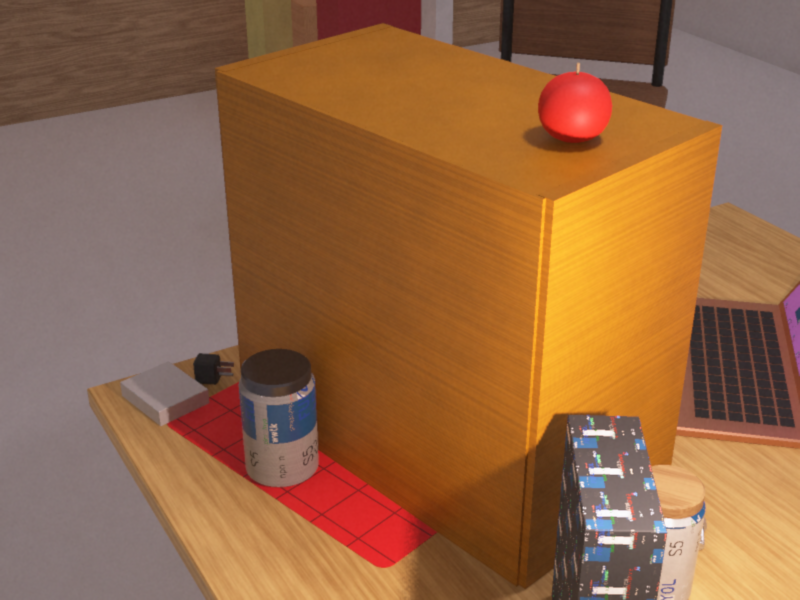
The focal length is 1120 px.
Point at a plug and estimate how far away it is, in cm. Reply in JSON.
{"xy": [210, 368], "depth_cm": 135.4}
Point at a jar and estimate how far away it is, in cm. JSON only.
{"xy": [279, 417], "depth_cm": 114.7}
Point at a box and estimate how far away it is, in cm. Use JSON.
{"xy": [608, 514], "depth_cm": 84.7}
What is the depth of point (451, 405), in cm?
104.7
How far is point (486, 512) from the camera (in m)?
1.065
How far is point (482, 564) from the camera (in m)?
1.099
